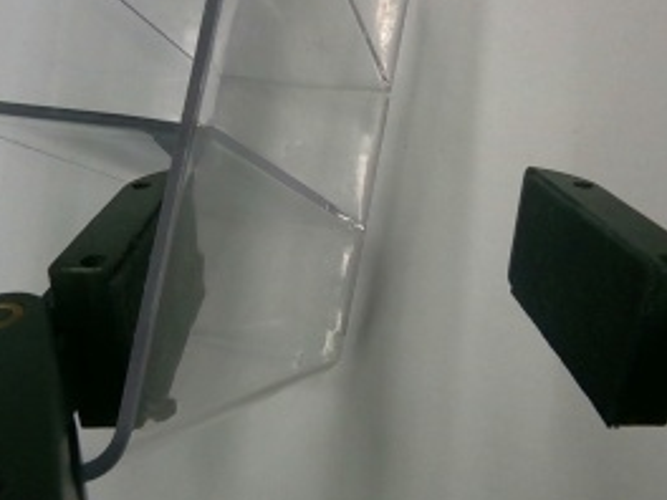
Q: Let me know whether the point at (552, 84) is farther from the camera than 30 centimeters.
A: no
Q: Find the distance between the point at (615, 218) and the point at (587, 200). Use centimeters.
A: 0.7 centimeters
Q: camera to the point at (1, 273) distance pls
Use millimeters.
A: 181 millimeters
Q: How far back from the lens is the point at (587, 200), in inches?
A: 3.6 inches
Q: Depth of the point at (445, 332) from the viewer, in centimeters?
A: 17.3 centimeters
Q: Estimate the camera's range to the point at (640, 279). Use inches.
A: 2.9 inches
